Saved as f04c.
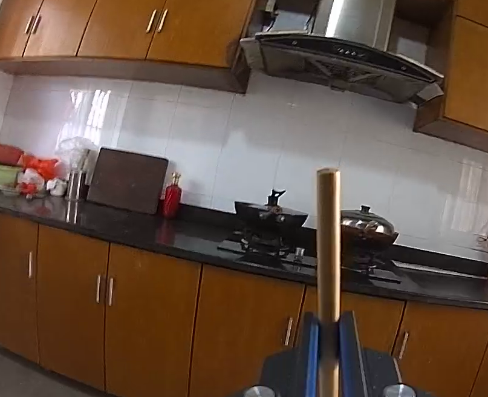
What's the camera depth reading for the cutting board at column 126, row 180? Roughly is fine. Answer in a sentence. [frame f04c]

The cutting board at column 126, row 180 sits about 6 ft away.

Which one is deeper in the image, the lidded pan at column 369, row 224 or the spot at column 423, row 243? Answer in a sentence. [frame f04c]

The spot at column 423, row 243 is farther.

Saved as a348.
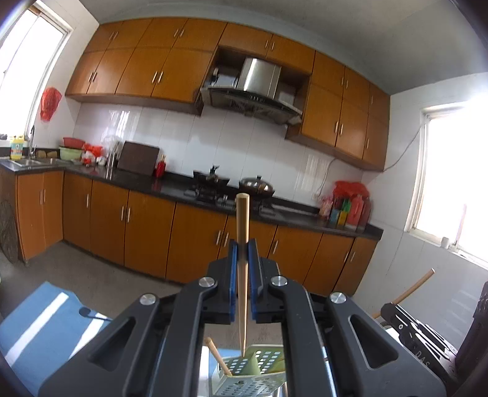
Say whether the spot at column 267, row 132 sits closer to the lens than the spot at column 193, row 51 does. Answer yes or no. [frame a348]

no

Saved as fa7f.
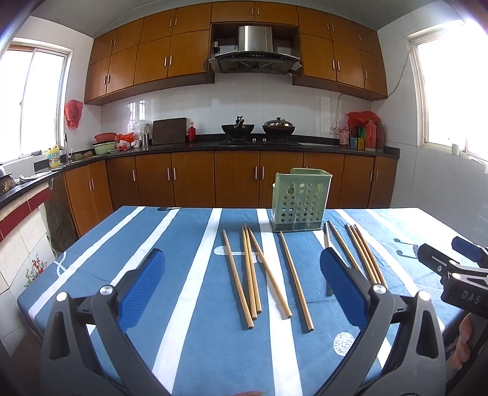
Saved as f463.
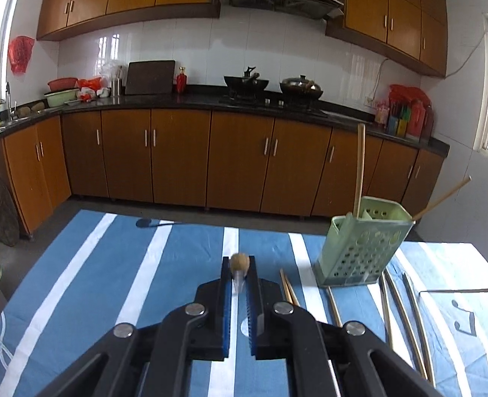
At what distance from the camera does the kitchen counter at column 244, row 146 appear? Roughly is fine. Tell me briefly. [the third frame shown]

Roughly 5 ft.

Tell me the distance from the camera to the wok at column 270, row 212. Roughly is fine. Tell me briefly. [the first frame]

Looks like 5 ft.

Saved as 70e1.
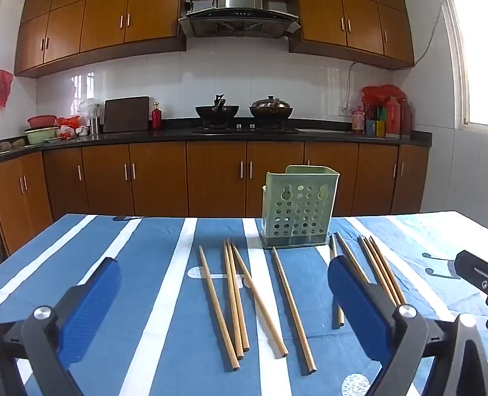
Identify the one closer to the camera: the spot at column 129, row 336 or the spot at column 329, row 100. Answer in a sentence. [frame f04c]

Pretty sure it's the spot at column 129, row 336.

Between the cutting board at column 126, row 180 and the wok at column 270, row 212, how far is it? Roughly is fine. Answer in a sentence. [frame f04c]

The distance is about 3 ft.

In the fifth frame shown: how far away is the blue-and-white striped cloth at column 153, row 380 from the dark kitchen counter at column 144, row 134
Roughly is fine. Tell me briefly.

Best guess: 5 ft.

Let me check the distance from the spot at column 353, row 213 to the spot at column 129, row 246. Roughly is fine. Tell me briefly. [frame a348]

About 7 ft.

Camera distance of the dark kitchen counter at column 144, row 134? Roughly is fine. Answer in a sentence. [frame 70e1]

The camera is 5 ft from the dark kitchen counter at column 144, row 134.

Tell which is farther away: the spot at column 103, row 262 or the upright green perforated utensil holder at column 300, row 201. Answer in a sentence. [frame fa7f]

That would be the upright green perforated utensil holder at column 300, row 201.

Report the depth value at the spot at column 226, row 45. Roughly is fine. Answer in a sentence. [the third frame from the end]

The camera is 5 ft from the spot at column 226, row 45.

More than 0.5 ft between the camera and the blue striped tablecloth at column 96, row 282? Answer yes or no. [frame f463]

yes

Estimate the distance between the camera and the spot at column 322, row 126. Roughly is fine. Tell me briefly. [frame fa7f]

About 6 ft from the camera.

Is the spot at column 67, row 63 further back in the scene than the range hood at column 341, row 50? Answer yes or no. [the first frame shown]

yes

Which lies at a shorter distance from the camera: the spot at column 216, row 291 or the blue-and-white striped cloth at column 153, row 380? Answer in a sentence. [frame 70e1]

It looks like the blue-and-white striped cloth at column 153, row 380 is nearer.

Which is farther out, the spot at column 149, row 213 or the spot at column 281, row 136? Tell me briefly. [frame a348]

the spot at column 281, row 136

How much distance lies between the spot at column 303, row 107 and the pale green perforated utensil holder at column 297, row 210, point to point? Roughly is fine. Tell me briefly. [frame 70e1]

Estimated: 6 ft.

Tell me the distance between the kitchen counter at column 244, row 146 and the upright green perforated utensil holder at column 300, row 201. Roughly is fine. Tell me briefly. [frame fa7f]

Looks like 4 ft.

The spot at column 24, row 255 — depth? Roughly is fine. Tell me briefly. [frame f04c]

Depth: 5 ft.

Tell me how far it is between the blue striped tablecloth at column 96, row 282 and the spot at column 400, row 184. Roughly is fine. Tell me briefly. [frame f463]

Looks like 6 ft.

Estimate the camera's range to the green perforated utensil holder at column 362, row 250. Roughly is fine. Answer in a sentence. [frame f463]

The depth is 1 ft.

